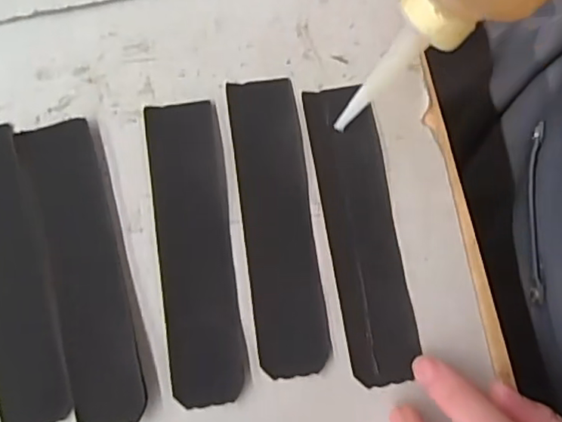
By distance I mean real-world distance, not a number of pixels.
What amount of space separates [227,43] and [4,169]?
0.123 meters

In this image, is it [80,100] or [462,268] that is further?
[80,100]

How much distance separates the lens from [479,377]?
25.5cm

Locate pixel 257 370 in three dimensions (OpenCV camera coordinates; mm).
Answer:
(-10, 72, 266)

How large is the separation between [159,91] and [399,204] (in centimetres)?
13.0

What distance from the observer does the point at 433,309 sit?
0.870 ft

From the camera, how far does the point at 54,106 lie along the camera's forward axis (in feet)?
0.975

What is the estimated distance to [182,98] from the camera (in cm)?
29.2

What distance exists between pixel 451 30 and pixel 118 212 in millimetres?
170

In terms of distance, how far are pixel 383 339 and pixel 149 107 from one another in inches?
6.17

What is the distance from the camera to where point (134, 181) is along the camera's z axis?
0.286 metres

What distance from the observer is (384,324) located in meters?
0.266

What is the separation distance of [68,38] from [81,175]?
71 mm

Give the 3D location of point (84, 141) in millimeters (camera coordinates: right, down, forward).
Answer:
(-94, -33, 292)

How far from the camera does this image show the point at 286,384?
0.262 metres

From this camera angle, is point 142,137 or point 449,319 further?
point 142,137

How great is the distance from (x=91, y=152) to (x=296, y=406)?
0.153 m

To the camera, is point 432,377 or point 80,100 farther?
point 80,100

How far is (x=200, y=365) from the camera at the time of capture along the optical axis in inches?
10.54

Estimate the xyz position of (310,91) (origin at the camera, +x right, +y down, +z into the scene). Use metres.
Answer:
(0.015, -0.059, 0.288)

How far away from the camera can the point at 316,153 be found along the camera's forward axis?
283mm
